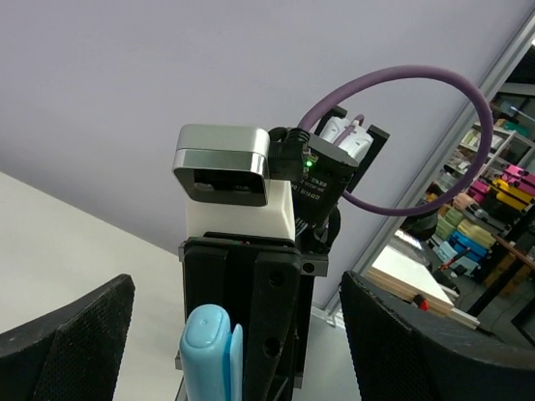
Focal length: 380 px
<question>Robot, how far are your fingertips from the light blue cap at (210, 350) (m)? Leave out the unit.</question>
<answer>0.038</answer>
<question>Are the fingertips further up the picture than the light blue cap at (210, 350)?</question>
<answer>yes</answer>
